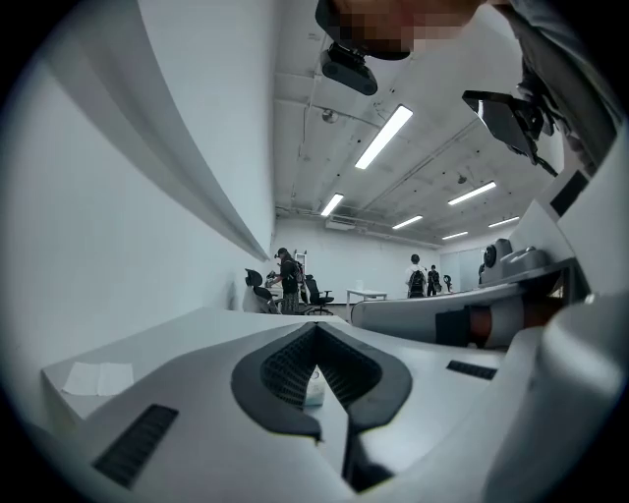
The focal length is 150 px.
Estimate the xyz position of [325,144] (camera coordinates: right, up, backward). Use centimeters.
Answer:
(19.9, 192.7, -233.4)

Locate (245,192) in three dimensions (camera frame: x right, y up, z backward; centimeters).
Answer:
(-61.6, 52.8, -119.3)

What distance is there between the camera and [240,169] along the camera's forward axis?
96.9 cm

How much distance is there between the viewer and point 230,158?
29.95 inches

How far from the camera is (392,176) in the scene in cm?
309.8

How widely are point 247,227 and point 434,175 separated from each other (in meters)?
4.302

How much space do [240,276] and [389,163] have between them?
139.93 inches

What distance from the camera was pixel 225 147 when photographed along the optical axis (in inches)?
25.99

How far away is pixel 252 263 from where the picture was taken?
2.524m

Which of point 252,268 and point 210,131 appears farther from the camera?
point 252,268

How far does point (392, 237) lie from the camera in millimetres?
5429

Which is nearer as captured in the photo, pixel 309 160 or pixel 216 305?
pixel 216 305

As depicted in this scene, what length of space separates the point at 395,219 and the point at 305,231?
11.845 feet

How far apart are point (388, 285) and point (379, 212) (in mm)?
2869

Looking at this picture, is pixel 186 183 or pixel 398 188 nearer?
pixel 186 183

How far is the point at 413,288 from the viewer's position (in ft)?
8.990

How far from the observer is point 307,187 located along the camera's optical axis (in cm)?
360.0

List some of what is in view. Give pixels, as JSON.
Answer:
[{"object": "sheet", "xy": [98, 378]}, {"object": "tissue pack", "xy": [313, 386]}]
